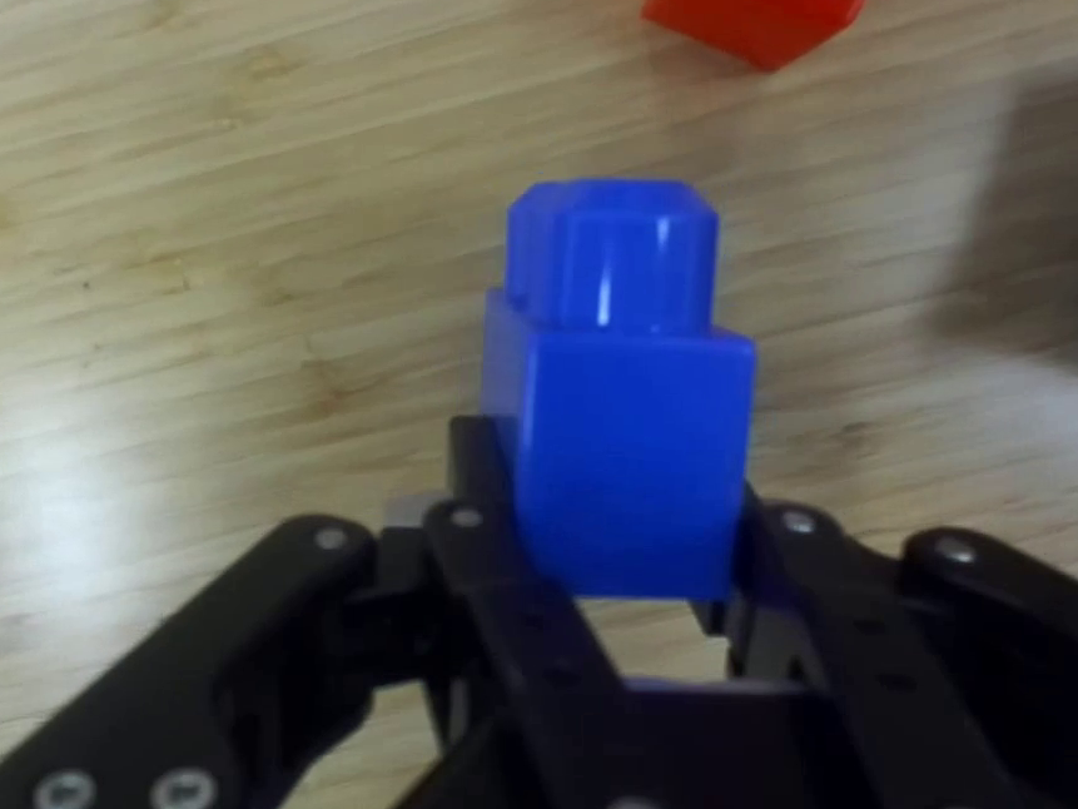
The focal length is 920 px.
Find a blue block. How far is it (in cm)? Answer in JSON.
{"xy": [615, 391], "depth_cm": 13.0}
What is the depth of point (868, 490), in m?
0.198
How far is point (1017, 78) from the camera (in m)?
0.187
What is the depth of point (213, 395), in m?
0.204
